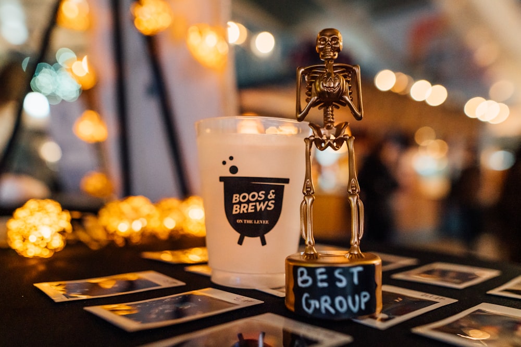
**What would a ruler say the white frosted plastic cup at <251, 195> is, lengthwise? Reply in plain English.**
It's about 0.12 m long.

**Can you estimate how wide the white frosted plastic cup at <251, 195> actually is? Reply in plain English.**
Probably around 0.07 m.

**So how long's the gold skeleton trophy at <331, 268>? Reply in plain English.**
Best guess, 0.18 m.

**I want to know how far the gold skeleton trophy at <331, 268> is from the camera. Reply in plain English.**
Looks like 0.32 m.

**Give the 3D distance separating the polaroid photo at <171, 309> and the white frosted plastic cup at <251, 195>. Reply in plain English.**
About 0.09 m apart.

